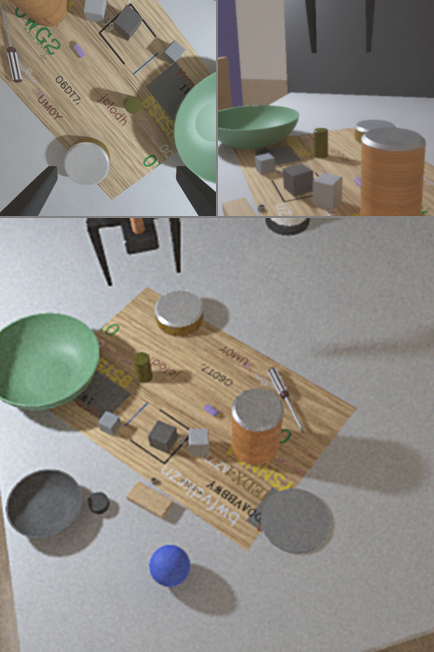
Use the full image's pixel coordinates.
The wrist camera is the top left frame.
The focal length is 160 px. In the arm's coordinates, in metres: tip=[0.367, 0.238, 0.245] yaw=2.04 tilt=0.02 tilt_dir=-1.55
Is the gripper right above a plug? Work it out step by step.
Plug: pixel (78, 49)
Spot straight below the gripper: (116, 121)
Gap right in the picture ≈ -0.066 m
Gap up in the picture ≈ 0.135 m
Picture right, in the arm's axes = (cos(yaw), sin(yaw)) = (cos(2.04), sin(2.04)) = (-0.452, 0.892)
Picture up, in the arm's axes = (-sin(yaw), cos(yaw)) = (-0.892, -0.452)
Move = gap right × picture right + gap up × picture up = -0.066 × (-0.452, 0.892) + 0.135 × (-0.892, -0.452) = (-0.091, -0.120) m
Target = tip + move = (0.367, 0.238) + (-0.091, -0.120) = (0.276, 0.118) m
Length of the move = √((-0.091)² + (-0.120)²) = 0.151 m
Lined up (within 0.02 m)? 0.151 ≥ 0.02, so no
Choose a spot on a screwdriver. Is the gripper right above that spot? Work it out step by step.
Screwdriver: pixel (12, 54)
Spot straight below the gripper: (116, 121)
Gap right in the picture ≈ -0.184 m
Gap up in the picture ≈ 0.127 m
Picture right, in the arm's axes = (cos(yaw), sin(yaw)) = (cos(2.04), sin(2.04)) = (-0.452, 0.892)
Picture up, in the arm's axes = (-sin(yaw), cos(yaw)) = (-0.892, -0.452)
Move = gap right × picture right + gap up × picture up = -0.184 × (-0.452, 0.892) + 0.127 × (-0.892, -0.452) = (-0.030, -0.222) m
Target = tip + move = (0.367, 0.238) + (-0.030, -0.222) = (0.337, 0.016) m
Length of the move = √((-0.030)² + (-0.222)²) = 0.224 m
Lined up (within 0.02 m)? 0.224 ≥ 0.02, so no
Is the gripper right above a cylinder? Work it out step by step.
Cylinder: pixel (132, 104)
Spot straight below the gripper: (116, 121)
Gap right in the picture ≈ 0.026 m
Gap up in the picture ≈ 0.040 m
Picture right, in the arm's axes = (cos(yaw), sin(yaw)) = (cos(2.04), sin(2.04)) = (-0.452, 0.892)
Picture up, in the arm's axes = (-sin(yaw), cos(yaw)) = (-0.892, -0.452)
Move = gap right × picture right + gap up × picture up = 0.026 × (-0.452, 0.892) + 0.040 × (-0.892, -0.452) = (-0.047, 0.005) m
Target = tip + move = (0.367, 0.238) + (-0.047, 0.005) = (0.320, 0.243) m
Length of the move = √((-0.047)² + 0.005²) = 0.047 m
Lined up (within 0.02 m)? 0.047 ≥ 0.02, so no
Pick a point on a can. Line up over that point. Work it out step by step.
Can: pixel (87, 161)
Spot straight below the gripper: (116, 121)
Gap right in the picture ≈ -0.053 m
Gap up in the picture ≈ -0.065 m
Picture right, in the arm's axes = (cos(yaw), sin(yaw)) = (cos(2.04), sin(2.04)) = (-0.452, 0.892)
Picture up, in the arm's axes = (-sin(yaw), cos(yaw)) = (-0.892, -0.452)
Move = gap right × picture right + gap up × picture up = -0.053 × (-0.452, 0.892) + (-0.065) × (-0.892, -0.452) = (0.082, -0.018) m
Target = tip + move = (0.367, 0.238) + (0.082, -0.018) = (0.449, 0.220) m
Length of the move = √(0.082² + (-0.018)²) = 0.084 m
Lined up before the move (within 0.02 m)? 0.084 ≥ 0.02, so no
